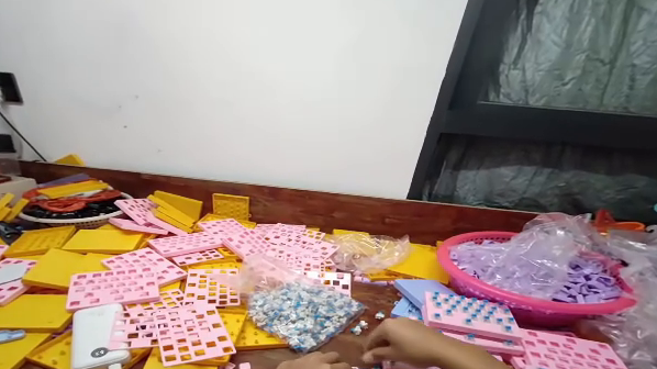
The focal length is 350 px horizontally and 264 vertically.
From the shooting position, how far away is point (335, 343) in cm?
51.9

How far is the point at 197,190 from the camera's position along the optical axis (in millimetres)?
987

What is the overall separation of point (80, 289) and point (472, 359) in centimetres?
62.0

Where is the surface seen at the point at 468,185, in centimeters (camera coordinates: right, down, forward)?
(40.6, 0.8, 106.3)

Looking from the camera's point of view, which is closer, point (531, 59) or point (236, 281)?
point (236, 281)

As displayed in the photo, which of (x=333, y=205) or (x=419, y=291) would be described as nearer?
(x=419, y=291)

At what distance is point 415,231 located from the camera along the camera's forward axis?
958mm

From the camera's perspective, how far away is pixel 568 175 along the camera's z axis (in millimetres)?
1004

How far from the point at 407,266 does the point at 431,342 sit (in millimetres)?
414

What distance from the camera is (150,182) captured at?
3.280 ft

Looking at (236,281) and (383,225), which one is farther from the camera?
(383,225)

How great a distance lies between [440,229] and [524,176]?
0.996 feet

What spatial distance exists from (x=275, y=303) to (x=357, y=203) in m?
0.430

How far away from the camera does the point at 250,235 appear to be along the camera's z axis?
825 mm

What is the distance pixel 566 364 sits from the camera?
1.534 ft

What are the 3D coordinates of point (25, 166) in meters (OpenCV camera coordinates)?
(-0.872, -0.068, 0.998)

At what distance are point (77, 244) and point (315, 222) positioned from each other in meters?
0.571

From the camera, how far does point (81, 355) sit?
39.7 cm

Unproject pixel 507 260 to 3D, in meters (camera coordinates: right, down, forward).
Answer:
(0.327, 0.183, 0.629)

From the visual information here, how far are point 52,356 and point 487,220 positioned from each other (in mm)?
991

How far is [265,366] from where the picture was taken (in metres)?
0.448
